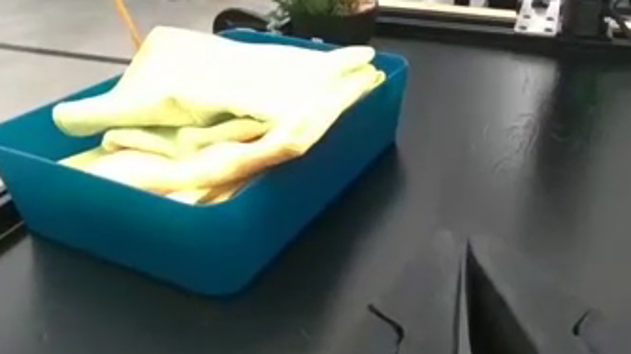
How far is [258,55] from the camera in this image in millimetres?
451

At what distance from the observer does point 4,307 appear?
36.9 cm

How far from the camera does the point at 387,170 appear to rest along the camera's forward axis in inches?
18.64

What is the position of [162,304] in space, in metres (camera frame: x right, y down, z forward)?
(-0.084, 0.071, 0.362)

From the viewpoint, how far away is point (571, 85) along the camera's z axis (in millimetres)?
601

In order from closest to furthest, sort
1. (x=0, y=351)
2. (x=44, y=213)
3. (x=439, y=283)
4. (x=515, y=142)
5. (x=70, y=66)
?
(x=439, y=283), (x=0, y=351), (x=44, y=213), (x=515, y=142), (x=70, y=66)

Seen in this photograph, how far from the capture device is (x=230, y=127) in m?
0.365

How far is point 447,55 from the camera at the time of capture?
27.34 inches

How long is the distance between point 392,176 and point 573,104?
0.739ft

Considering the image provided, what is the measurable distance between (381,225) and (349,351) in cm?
34.8

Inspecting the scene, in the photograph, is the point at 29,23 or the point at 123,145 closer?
the point at 123,145

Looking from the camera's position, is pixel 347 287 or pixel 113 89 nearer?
pixel 347 287

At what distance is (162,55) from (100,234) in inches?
5.27

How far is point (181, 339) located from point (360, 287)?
10.1cm

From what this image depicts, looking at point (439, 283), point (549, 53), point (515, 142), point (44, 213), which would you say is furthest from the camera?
point (549, 53)

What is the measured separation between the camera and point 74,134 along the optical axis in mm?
421

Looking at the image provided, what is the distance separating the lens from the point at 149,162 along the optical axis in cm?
37.2

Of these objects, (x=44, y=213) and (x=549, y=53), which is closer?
(x=44, y=213)

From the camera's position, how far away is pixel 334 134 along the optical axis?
404 millimetres

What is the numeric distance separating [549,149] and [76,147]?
0.361m

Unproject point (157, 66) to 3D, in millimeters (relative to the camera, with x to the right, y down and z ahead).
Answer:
(-105, -75, 430)

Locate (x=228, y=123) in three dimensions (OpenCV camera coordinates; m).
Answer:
(-0.049, -0.032, 0.369)

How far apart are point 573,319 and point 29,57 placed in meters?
3.605
